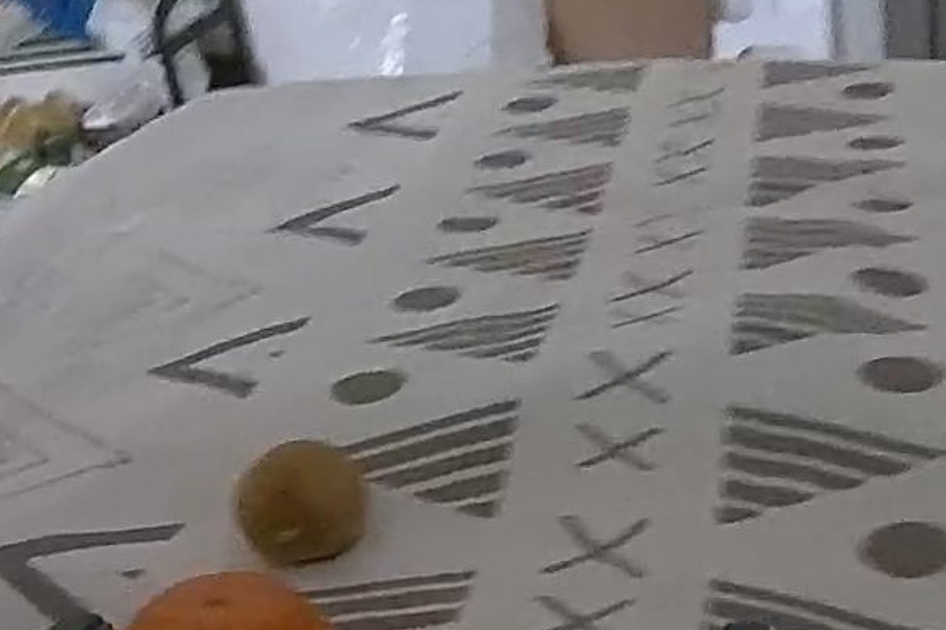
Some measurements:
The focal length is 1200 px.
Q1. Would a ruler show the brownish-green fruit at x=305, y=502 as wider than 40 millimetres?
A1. No

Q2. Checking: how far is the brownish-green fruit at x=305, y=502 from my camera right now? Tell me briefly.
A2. Looking through the camera, the brownish-green fruit at x=305, y=502 is about 24.8 centimetres away.

